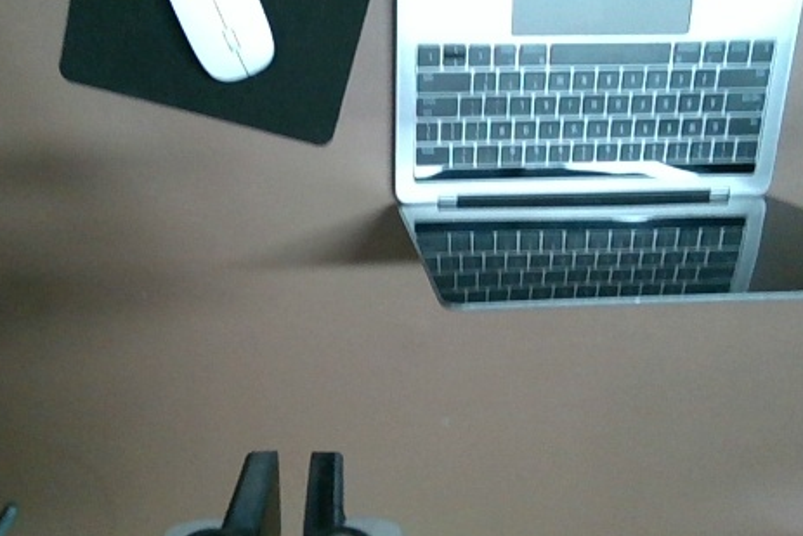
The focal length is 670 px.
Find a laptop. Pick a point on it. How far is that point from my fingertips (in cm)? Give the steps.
Where the fingertips would meet: at (296, 492), depth: about 16.4 cm
Laptop: at (594, 58), depth: about 49.7 cm
Forward = object depth - fingertip depth = 49.7 - 16.4 = 33.3 cm
Right of the fingertips: about 20.0 cm
Down from the fingertips: about -19.6 cm
Total distance = sqrt(forward^2 + right^2 + down^2) = sqrt(33.3^2 + 20.0^2 + (-19.6)^2) = 43.5 cm
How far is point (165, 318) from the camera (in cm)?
54.6
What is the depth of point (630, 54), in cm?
49.7
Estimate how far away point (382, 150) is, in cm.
51.5
